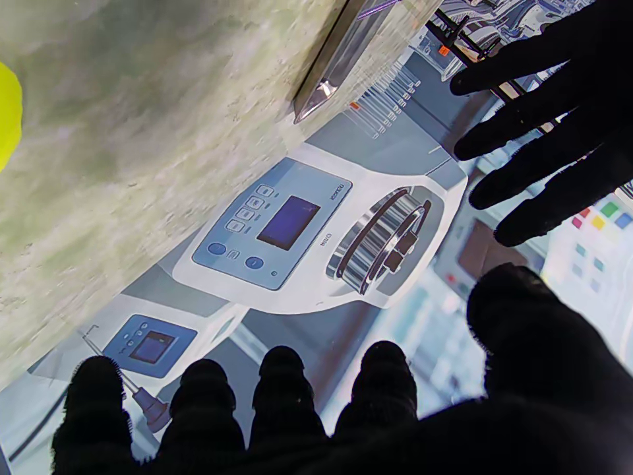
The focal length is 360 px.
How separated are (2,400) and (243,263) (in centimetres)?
39.2

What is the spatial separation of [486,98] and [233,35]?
117.6 cm

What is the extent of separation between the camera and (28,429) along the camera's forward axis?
17.31 inches

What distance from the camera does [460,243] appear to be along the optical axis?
0.886 m

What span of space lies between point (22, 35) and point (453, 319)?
793 millimetres

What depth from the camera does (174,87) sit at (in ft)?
0.738

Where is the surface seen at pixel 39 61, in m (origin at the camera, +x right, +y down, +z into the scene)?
(-0.111, -0.071, 0.133)

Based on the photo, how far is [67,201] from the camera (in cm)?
22.0

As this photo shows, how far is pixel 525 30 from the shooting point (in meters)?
1.929

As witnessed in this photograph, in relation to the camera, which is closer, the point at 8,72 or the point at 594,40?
the point at 8,72

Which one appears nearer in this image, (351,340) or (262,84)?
(262,84)

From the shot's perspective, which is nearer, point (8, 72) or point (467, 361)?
point (8, 72)

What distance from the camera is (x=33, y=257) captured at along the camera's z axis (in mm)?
236

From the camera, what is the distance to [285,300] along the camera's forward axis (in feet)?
2.078

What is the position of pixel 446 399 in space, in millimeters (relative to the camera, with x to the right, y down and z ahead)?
(233, 294, 681)

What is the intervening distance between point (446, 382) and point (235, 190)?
52.3cm

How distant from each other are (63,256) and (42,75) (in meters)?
0.182

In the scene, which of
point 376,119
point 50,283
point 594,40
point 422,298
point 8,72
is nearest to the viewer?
point 8,72

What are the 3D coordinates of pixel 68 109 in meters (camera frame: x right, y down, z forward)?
(-0.121, -0.063, 0.163)

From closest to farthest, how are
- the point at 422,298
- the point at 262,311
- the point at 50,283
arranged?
the point at 50,283 → the point at 262,311 → the point at 422,298

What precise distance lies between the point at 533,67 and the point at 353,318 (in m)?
0.515

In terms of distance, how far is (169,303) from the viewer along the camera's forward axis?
1.832 ft

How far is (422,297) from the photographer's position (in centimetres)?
75.9
